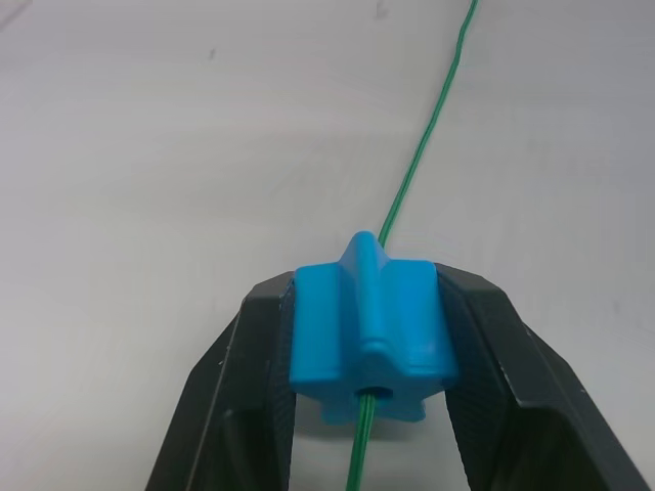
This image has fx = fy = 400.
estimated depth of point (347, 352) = 0.07 m.
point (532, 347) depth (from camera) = 0.06 m.
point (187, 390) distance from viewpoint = 0.06 m.
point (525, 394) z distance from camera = 0.06 m.
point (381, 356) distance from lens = 0.07 m.
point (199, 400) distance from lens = 0.06 m.
